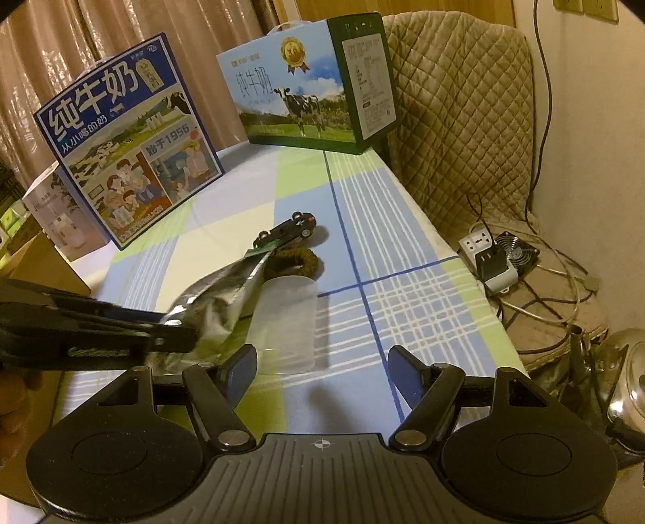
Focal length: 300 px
[INFO] estimated depth of the blue carton at (129, 137) (inches): 13.5
[INFO] estimated depth of the point at (338, 241) (inches): 11.7
[INFO] larger camera distance the translucent plastic cup at (286, 323) or the point at (298, 74): point at (298, 74)
